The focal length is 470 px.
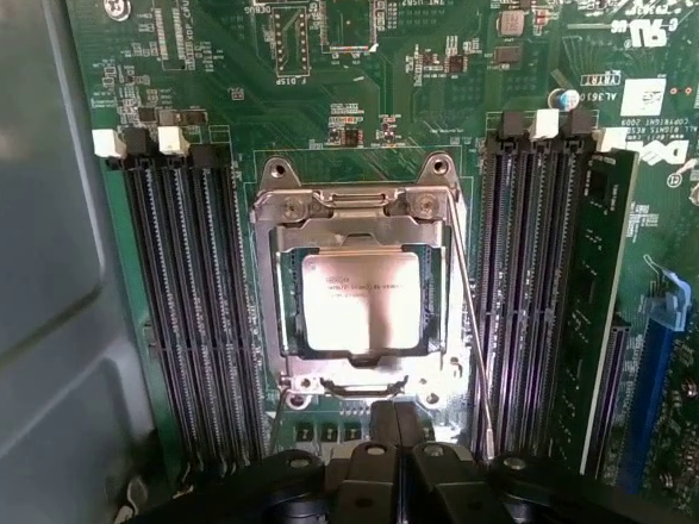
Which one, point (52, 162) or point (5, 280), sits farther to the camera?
point (52, 162)

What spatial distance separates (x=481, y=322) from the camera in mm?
178

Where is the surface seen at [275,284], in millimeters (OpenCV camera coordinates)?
(-27, 8, 174)

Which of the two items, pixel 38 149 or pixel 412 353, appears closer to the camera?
pixel 38 149

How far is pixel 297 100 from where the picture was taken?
157mm

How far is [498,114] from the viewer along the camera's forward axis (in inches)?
6.14

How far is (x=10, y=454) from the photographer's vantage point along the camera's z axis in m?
0.125

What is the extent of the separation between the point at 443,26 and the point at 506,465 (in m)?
0.128

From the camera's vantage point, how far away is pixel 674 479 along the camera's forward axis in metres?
0.169

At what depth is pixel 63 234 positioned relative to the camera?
15.0 centimetres

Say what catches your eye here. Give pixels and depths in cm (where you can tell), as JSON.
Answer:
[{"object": "grey case wall", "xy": [38, 278], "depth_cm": 13.9}, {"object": "cpu", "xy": [360, 295], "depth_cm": 17.1}, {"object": "thin wire lever", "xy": [478, 350]}]

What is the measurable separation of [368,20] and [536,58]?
0.055 metres

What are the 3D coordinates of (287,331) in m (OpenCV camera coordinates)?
(-0.024, 0.027, 0.179)

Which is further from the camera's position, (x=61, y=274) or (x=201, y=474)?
(x=201, y=474)

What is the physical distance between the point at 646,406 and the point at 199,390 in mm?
181

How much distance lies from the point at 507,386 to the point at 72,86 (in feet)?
0.628

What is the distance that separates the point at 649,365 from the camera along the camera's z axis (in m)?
0.180

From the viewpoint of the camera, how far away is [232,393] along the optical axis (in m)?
0.195
